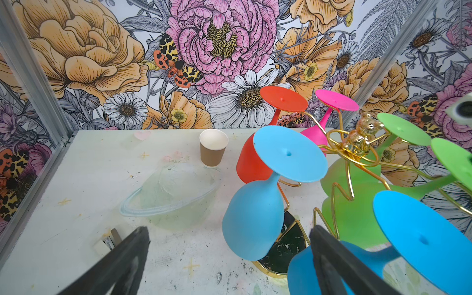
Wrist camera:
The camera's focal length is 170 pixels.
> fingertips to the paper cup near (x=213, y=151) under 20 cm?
no
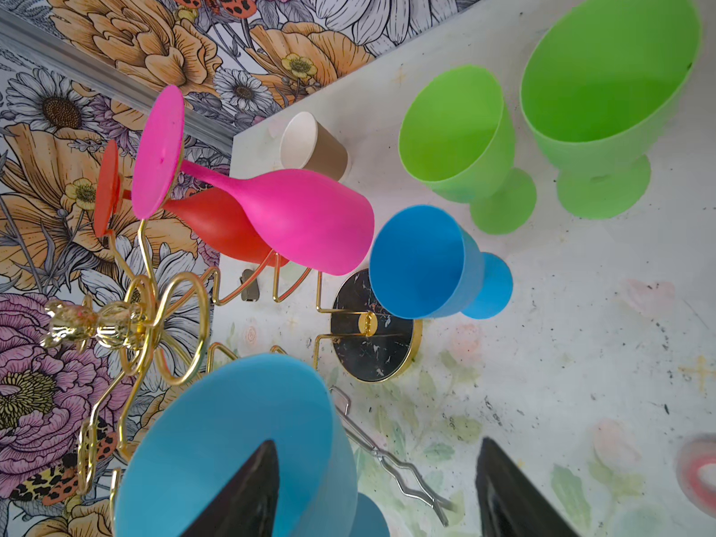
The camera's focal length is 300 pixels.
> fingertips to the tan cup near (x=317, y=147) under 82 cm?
yes
